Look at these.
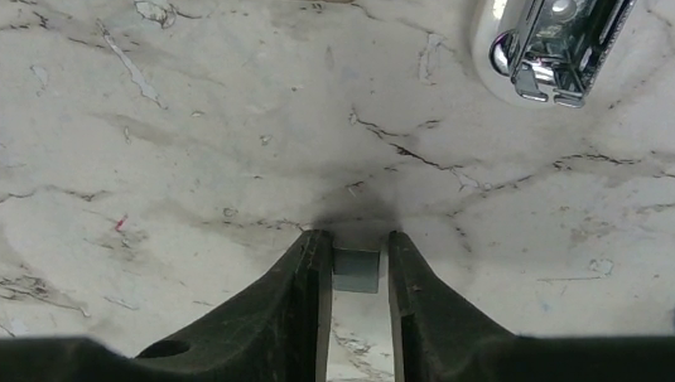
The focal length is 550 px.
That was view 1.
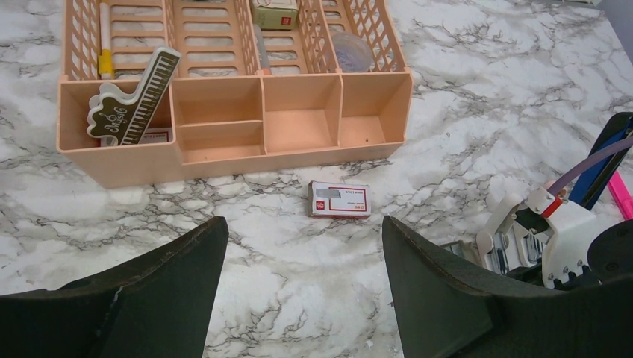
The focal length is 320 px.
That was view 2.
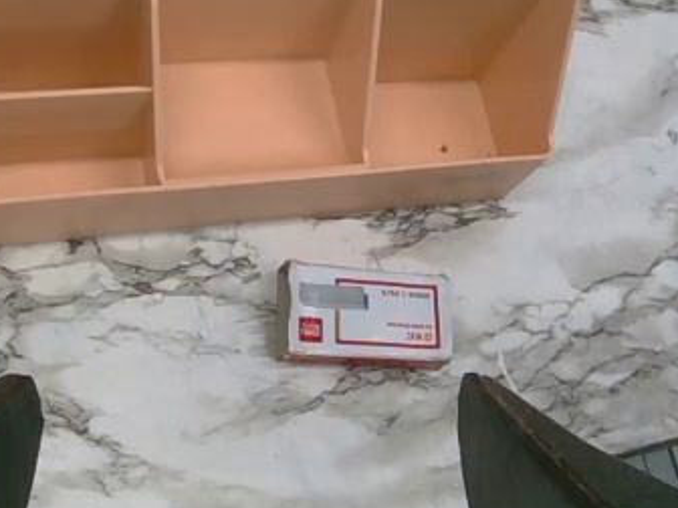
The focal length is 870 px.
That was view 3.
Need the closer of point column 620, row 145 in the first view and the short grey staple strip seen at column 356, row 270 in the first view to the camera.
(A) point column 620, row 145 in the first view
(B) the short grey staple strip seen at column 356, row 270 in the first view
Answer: (A)
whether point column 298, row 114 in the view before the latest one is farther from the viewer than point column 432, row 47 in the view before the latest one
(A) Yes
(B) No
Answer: (B)
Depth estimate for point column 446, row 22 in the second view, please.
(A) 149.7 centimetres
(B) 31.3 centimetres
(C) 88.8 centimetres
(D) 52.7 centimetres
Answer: (D)
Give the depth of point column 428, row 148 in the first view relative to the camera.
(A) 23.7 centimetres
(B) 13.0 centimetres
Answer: (B)
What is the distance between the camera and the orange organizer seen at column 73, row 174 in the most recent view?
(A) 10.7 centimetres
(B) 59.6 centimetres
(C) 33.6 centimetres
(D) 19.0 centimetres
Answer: (C)
